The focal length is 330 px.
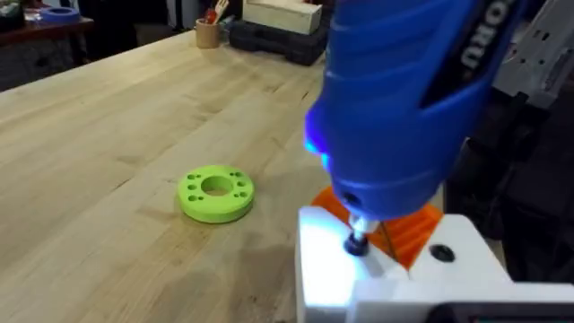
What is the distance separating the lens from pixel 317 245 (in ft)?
0.341

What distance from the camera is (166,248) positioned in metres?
0.333

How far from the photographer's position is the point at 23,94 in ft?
1.746

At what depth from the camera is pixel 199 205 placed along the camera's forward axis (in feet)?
1.183

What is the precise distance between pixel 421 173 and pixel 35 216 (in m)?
0.393

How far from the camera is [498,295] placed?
0.076 metres

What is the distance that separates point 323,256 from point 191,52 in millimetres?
775

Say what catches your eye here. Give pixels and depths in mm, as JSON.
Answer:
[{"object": "screw", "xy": [356, 242], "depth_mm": 101}]

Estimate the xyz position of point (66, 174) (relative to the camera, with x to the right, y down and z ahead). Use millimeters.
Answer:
(-263, 10, 398)

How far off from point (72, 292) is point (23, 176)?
18.8 centimetres

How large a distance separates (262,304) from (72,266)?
17.9cm

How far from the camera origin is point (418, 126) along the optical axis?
0.251 ft

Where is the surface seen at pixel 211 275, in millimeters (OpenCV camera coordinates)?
(-70, 105, 315)

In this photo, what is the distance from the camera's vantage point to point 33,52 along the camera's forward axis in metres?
2.508

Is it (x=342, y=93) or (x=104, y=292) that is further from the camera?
(x=104, y=292)

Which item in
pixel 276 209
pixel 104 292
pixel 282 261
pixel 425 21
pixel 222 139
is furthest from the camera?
pixel 222 139

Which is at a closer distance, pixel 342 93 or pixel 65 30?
pixel 342 93

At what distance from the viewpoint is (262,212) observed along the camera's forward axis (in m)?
0.390
